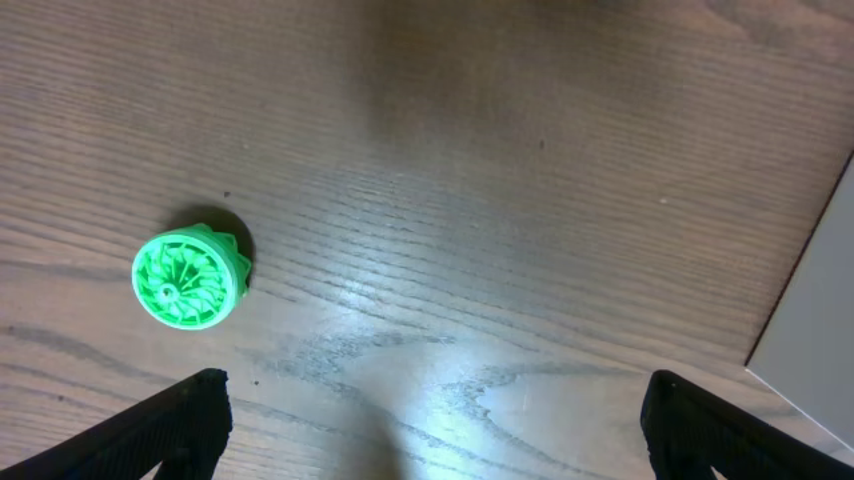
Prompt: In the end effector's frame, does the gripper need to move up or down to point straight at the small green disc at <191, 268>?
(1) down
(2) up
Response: 1

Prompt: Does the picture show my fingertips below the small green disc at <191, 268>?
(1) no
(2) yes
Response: 2

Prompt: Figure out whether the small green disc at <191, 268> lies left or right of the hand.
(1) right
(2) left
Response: 2

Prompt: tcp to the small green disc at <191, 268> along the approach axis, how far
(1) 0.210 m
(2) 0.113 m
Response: 2

